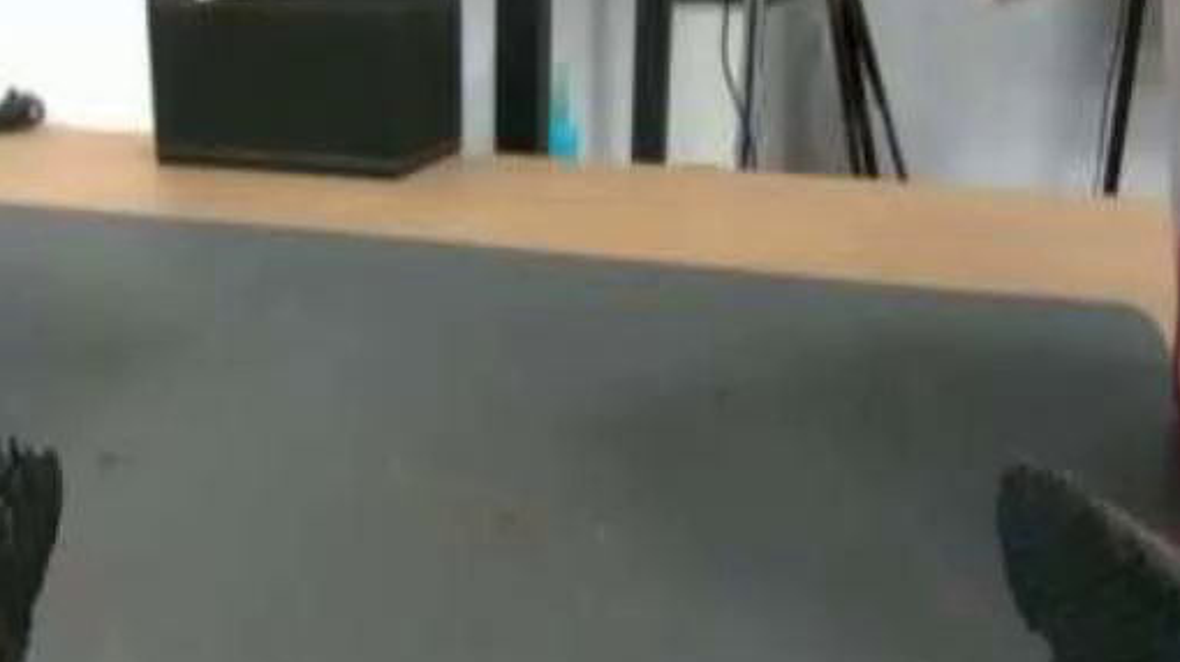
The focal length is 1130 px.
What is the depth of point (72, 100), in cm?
101.9
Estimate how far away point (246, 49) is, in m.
0.789
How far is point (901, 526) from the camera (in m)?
0.350
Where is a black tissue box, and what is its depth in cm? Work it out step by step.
Location: (311, 75)
Edges: (154, 84), (460, 77)
Apparent size = √((460 - 154)² + (84 - 77)²) = 306 px
Physical size ≈ 22.4 cm
Distance from the camera = focal length · physical size / apparent size = 1130 · 22.4 / 306 = 82.7 cm
